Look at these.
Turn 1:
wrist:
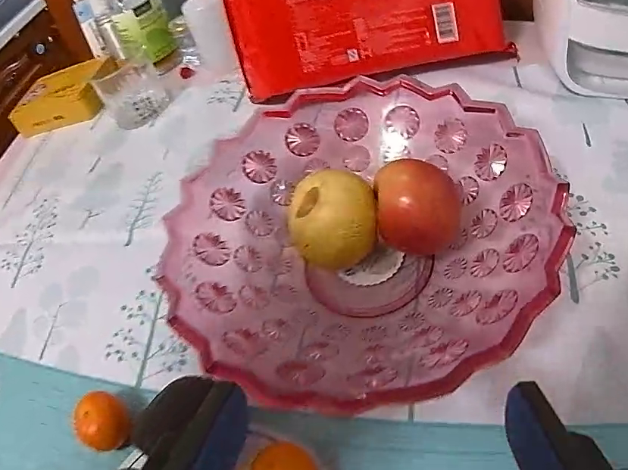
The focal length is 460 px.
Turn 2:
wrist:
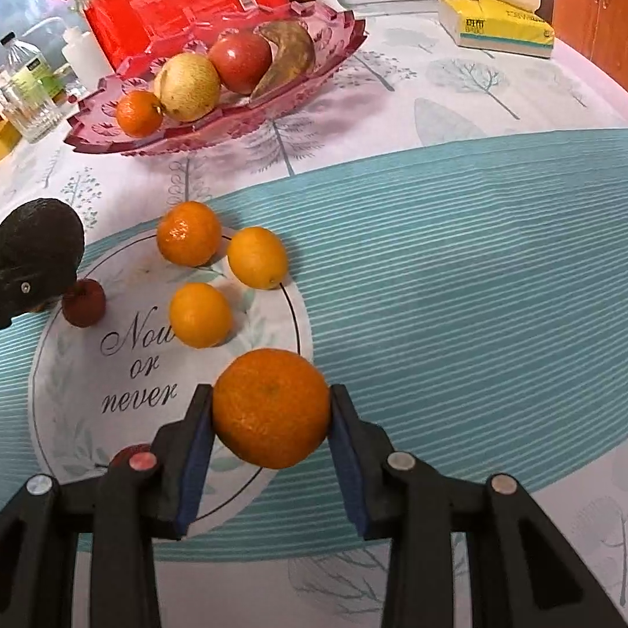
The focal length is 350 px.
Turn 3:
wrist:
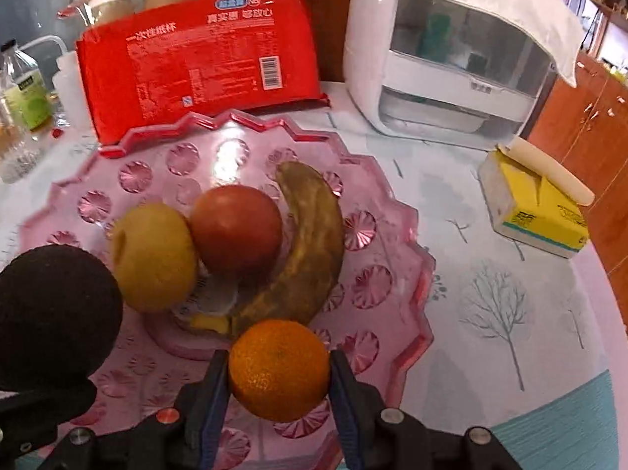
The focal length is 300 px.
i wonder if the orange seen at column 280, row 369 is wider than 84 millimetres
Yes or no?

no

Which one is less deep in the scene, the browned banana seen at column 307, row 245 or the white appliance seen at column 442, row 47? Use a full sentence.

In the comparison between the browned banana seen at column 307, row 245 and the white appliance seen at column 442, row 47, the closer to the camera is the browned banana.

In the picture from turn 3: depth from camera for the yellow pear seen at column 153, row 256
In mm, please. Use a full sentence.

By my estimate, the yellow pear seen at column 153, row 256 is 161 millimetres from the camera.

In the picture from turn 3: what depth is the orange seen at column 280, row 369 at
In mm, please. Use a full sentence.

The z-distance from the camera to the orange seen at column 280, row 369 is 95 millimetres.

